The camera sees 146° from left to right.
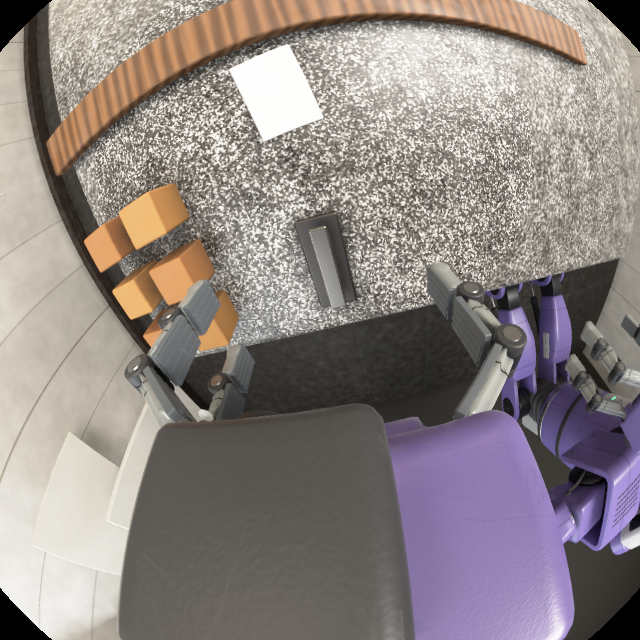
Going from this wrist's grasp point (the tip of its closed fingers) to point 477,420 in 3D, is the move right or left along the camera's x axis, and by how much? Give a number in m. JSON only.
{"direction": "right", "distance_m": 0.026}

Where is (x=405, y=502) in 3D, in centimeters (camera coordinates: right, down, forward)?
(1.3, 2.8, 3.0)

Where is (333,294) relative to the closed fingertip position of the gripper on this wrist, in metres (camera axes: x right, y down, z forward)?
(0.011, -0.016, 0.116)

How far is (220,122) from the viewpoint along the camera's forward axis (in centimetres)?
17.5

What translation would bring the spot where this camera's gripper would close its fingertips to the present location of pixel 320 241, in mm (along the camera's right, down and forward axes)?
(-3, -64, 79)

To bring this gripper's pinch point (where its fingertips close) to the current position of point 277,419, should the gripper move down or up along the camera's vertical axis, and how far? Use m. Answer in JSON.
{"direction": "down", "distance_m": 0.022}

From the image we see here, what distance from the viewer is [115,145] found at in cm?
16.6

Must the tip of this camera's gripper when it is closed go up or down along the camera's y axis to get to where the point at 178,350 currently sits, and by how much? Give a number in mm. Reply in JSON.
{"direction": "down", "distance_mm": 25}

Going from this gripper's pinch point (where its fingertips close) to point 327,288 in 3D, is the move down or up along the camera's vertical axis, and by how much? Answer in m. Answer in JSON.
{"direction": "up", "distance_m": 0.022}

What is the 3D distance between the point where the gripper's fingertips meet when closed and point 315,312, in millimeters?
161

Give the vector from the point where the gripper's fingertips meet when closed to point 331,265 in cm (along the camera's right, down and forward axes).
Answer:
(0.8, -4.3, 9.5)

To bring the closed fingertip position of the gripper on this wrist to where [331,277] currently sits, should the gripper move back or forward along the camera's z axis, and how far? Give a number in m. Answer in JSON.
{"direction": "forward", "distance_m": 0.104}

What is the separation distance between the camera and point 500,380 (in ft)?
0.243

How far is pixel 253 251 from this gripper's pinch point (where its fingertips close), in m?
0.147

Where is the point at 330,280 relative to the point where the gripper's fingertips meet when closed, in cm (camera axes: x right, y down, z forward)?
(0.7, -3.0, 10.6)

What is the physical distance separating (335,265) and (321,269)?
0.015 meters

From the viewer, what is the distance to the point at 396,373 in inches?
60.08

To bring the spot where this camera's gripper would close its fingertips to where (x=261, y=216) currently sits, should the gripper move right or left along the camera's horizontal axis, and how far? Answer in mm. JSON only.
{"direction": "left", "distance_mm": 64}

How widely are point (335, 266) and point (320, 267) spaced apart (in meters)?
0.015

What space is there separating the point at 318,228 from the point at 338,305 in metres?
0.090
